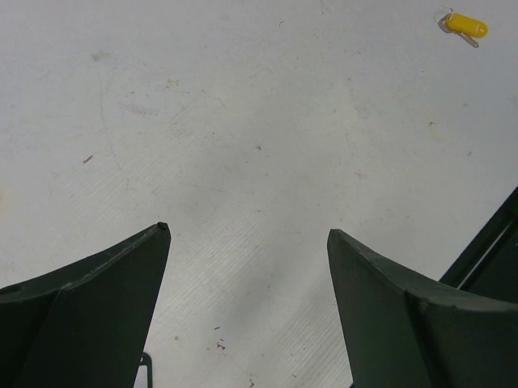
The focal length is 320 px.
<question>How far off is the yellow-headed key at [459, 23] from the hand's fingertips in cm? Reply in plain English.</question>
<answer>39.2 cm from the fingertips.</answer>
